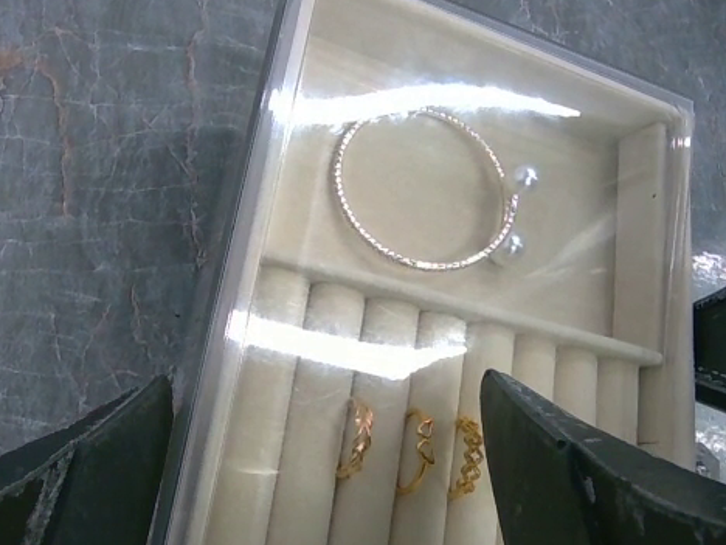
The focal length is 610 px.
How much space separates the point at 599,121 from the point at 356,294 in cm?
10.8

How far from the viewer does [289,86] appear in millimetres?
156

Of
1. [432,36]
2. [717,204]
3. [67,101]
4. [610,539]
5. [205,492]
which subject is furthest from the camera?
[717,204]

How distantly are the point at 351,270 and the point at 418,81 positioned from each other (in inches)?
2.83

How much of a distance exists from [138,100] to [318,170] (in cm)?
11.3

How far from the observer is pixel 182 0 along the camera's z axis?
269mm

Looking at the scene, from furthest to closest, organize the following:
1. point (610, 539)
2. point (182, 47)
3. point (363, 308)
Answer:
point (182, 47) > point (363, 308) > point (610, 539)

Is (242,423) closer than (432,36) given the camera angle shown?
Yes

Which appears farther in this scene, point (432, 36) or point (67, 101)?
point (67, 101)

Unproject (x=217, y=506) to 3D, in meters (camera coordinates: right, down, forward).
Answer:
(-0.032, 0.052, 0.130)

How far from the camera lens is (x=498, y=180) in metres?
0.199

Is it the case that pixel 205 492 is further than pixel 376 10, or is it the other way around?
pixel 376 10

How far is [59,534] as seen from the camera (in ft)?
0.272

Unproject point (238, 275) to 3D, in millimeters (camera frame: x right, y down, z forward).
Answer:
(-30, 1, 143)

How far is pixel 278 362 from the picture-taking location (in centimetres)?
14.6

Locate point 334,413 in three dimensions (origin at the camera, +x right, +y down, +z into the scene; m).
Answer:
(-0.007, 0.035, 0.148)

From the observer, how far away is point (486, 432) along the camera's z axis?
0.145 meters

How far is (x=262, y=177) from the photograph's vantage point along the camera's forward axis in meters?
0.152

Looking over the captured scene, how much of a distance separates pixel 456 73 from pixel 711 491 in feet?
0.477

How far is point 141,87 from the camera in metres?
0.250

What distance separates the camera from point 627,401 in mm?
182

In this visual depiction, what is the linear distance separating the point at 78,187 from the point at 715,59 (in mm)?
374

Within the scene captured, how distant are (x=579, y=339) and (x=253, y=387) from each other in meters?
0.097
